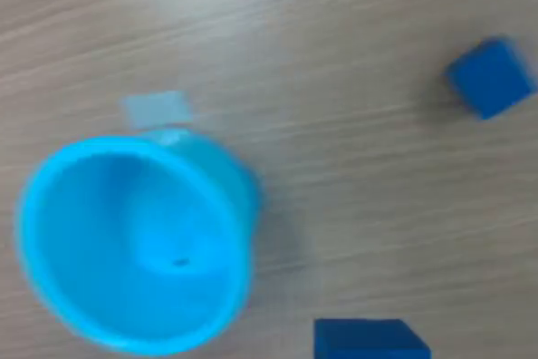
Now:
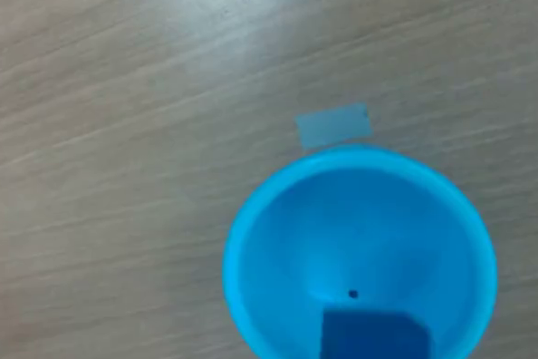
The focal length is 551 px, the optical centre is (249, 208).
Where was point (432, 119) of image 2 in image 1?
[241, 111]
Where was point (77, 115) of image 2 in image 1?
out of view
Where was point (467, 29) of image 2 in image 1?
[270, 29]
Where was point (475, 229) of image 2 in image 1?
[218, 219]
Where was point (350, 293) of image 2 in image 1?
[171, 265]
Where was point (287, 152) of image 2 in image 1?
[115, 132]
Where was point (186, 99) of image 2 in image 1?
[19, 73]
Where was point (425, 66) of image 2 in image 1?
[234, 61]
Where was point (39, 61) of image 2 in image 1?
out of view
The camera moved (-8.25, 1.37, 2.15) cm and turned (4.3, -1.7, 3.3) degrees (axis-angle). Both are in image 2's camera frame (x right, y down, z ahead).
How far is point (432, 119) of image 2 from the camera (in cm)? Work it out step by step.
In image 1: (241, 111)
Lens distortion: small
Corrected for the turn = (241, 111) rotated by (-4.3, 1.7, -3.3) degrees = (253, 153)
Disparity in x = 253 - 432 = -179 px
Pixels from centre = 253 - 249 = 4 px
Depth = (focal length * move right - pixels from centre * move ahead) / disparity = (551 * (-8.25) - 4 * 2.15) / (-179) = (-4545.75 - 8.6) / (-179) = -4554.35 / (-179) = 25.4 cm
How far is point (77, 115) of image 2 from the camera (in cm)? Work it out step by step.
In image 1: out of view, so can't triangulate
Depth by eye: about 29.1 cm
